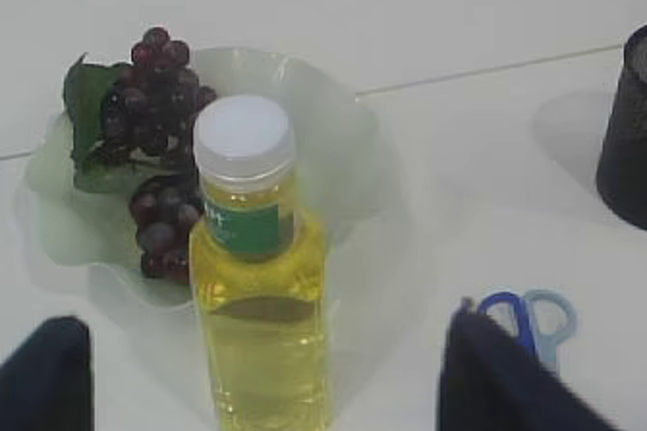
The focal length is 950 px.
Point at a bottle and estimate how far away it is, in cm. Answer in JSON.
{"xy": [257, 246], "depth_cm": 39.7}
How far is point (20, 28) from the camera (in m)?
0.778
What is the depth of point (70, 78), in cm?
58.8
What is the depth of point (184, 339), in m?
0.546
